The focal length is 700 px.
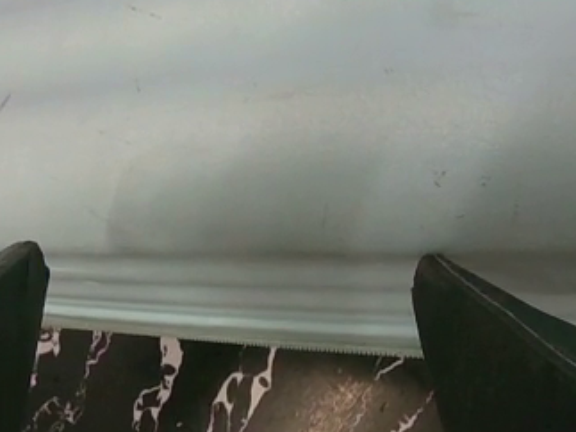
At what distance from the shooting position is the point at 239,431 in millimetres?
387

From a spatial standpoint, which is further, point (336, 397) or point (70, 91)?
point (336, 397)

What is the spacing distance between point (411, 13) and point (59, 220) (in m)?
0.10

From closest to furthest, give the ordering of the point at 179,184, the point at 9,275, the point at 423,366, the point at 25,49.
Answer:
the point at 9,275 < the point at 179,184 < the point at 25,49 < the point at 423,366

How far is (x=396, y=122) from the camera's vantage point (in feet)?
0.46

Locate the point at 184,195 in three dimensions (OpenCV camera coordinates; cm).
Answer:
(-2.4, -0.5, 15.7)

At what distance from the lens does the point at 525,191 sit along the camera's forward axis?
0.13 metres

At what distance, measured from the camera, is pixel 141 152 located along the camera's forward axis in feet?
0.53

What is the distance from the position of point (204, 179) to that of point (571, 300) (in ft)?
0.26

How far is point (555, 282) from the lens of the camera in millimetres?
138

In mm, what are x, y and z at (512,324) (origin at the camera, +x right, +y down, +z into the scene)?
(32, 15, 105)

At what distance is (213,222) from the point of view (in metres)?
0.16

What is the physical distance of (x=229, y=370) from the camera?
0.40 m

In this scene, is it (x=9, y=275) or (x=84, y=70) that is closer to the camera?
(x=9, y=275)

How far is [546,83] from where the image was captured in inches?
5.11

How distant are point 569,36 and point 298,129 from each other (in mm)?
54

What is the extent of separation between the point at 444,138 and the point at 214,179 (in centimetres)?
5.0

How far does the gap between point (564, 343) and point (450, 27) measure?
6.8cm

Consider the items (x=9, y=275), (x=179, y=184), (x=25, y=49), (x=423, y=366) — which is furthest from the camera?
(x=423, y=366)

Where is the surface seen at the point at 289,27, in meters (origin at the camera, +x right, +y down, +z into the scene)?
(0.000, -0.041, 0.151)

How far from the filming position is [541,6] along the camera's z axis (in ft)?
0.43

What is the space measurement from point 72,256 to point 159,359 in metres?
0.25

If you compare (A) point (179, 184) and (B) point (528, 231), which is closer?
(B) point (528, 231)
